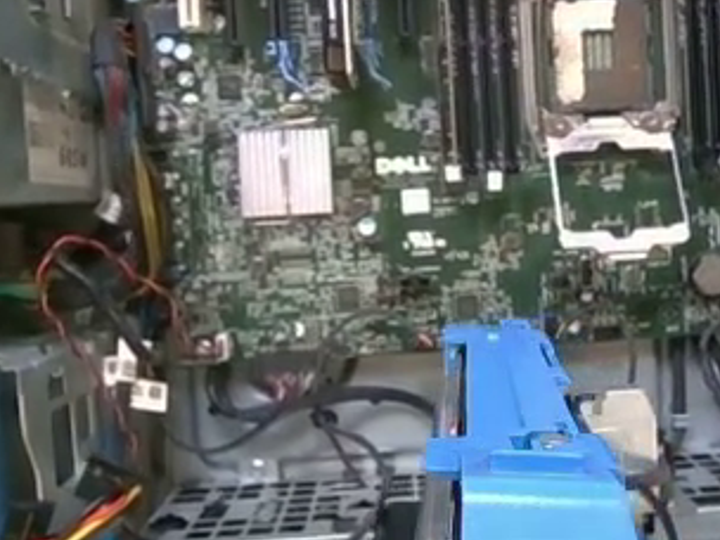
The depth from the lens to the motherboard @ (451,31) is 46 cm.
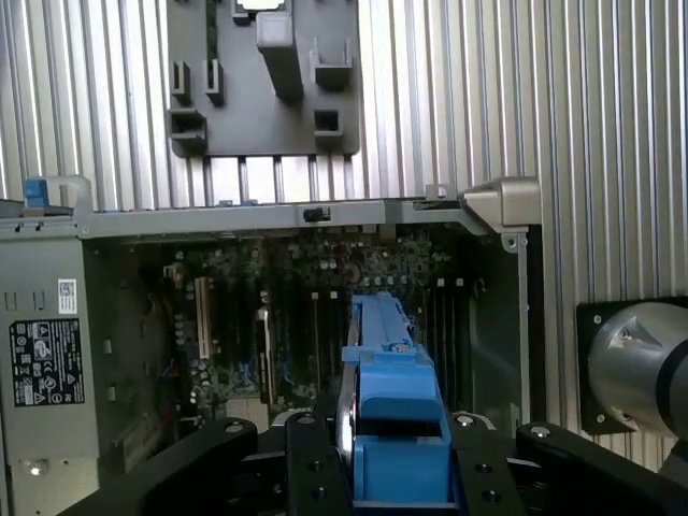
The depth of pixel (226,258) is 46 cm.
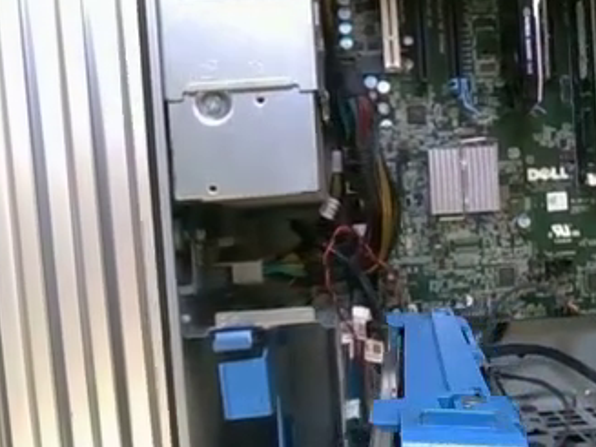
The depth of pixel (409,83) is 46 cm.
